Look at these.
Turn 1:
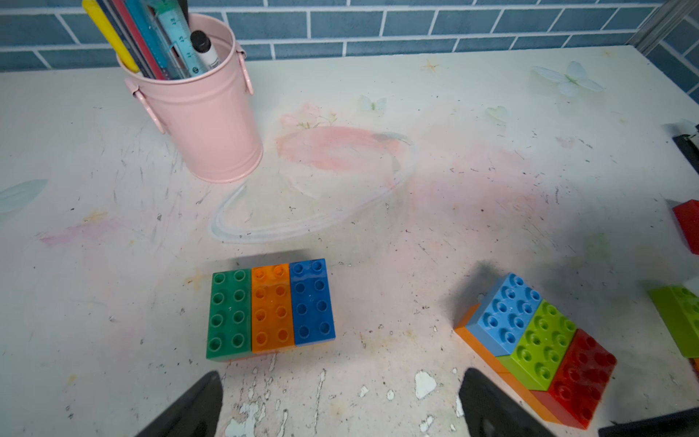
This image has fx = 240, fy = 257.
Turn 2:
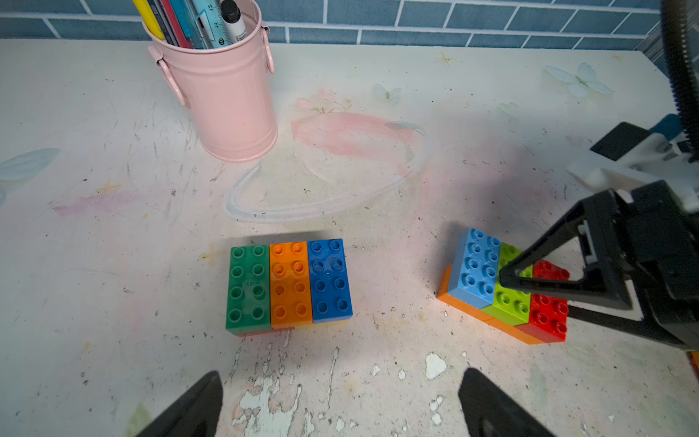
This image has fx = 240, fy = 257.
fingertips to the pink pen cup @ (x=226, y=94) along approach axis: 19.2 centimetres
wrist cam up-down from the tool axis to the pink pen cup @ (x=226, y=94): up by 9.3 centimetres
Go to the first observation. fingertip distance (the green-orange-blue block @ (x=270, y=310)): 11.7 centimetres
